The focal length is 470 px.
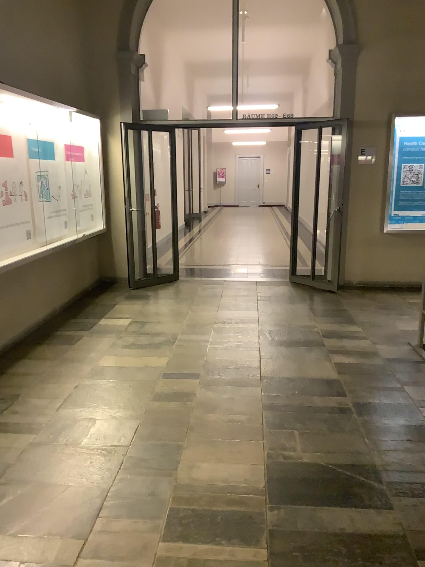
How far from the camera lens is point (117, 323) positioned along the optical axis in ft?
15.8

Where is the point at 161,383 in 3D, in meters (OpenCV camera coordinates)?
(-0.37, 0.78, 3.46)

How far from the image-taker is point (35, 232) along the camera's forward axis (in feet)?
14.7

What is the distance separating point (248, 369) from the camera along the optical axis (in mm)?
3688

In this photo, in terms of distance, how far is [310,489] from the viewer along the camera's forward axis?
89.9 inches

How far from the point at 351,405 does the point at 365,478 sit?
2.54ft

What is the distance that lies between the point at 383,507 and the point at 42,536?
1.51m

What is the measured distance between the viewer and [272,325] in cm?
469

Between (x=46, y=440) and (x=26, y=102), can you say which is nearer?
(x=46, y=440)

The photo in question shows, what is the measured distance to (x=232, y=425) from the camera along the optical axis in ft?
9.46

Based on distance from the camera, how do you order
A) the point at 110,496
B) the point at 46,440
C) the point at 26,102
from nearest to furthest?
the point at 110,496 < the point at 46,440 < the point at 26,102

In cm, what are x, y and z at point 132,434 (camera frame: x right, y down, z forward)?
(-47, 93, 278)

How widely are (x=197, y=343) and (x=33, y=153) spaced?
2322mm

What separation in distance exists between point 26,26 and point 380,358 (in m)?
4.28

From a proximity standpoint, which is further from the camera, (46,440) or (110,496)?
(46,440)

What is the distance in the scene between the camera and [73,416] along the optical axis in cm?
298

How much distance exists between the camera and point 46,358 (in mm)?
3941

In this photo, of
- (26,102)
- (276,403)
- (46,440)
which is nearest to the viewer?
(46,440)

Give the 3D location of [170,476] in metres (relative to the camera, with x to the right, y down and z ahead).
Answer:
(-0.21, 1.01, 2.39)

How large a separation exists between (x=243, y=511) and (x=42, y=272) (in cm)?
326

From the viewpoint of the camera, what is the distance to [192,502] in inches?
86.5

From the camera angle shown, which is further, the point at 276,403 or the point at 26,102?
the point at 26,102

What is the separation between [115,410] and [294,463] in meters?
1.22
